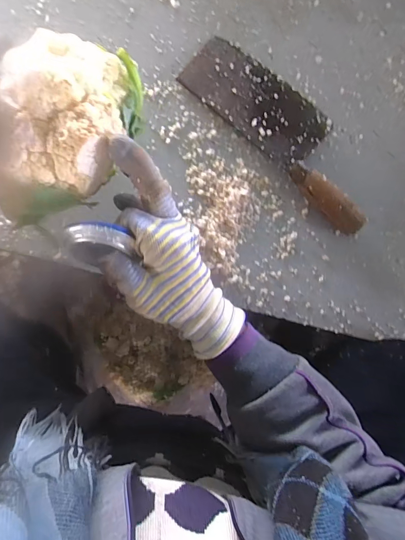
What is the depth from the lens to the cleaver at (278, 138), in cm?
40.4
